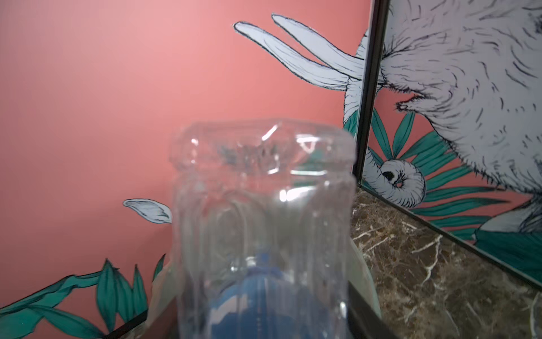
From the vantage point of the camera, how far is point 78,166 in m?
0.337

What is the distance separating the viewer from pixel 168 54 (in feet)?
1.154

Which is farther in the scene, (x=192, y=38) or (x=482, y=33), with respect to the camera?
(x=482, y=33)

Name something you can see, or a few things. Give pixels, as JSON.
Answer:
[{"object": "clear plastic bottle", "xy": [264, 191]}]

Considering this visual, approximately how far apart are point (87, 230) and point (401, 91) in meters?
0.854

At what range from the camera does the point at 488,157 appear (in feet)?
1.513

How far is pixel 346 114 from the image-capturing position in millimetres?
664

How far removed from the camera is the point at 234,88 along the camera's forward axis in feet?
1.430

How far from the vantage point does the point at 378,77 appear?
0.619 meters

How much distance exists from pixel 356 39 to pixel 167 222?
2.325 feet

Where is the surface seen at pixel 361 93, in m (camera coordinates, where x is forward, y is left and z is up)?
(0.658, -0.331, 0.224)

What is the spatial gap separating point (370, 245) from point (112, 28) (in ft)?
2.409

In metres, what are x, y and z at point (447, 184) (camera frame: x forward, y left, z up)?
(0.557, -0.532, -0.061)

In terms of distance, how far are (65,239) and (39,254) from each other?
43 millimetres

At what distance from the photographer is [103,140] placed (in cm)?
34.3

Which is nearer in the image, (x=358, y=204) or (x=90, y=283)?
(x=90, y=283)

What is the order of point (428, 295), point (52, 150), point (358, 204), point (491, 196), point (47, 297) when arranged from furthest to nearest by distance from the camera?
point (358, 204) → point (491, 196) → point (428, 295) → point (47, 297) → point (52, 150)

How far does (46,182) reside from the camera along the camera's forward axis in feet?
1.056
